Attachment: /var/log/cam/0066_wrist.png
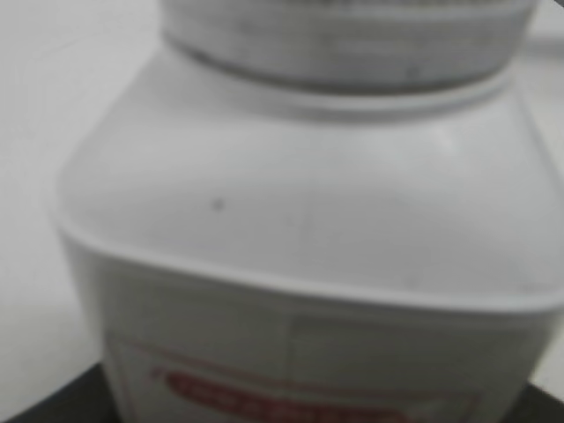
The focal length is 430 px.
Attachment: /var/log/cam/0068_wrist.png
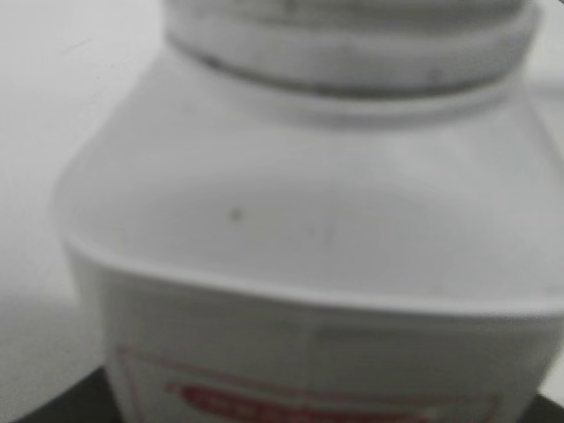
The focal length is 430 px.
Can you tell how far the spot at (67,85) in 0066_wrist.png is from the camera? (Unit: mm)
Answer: 248
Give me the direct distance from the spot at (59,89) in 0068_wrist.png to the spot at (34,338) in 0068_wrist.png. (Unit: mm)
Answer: 152
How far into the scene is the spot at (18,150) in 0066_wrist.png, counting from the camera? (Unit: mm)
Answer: 204
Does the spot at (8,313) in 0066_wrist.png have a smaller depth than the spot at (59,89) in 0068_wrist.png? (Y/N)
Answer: Y.
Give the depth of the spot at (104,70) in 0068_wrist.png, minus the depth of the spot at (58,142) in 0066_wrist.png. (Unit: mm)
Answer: 47
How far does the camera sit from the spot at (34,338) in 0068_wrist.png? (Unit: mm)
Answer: 137
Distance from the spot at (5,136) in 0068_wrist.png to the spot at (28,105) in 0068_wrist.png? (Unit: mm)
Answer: 28
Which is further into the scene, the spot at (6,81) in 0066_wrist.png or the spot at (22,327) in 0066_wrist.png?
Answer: spot at (6,81) in 0066_wrist.png
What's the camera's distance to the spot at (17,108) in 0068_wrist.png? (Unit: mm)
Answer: 222
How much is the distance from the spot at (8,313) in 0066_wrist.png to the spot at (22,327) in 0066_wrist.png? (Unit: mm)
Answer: 8
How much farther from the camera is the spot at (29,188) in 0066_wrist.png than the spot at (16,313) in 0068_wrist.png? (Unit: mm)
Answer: 45
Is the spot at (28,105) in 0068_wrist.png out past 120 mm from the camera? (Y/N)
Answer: Y.
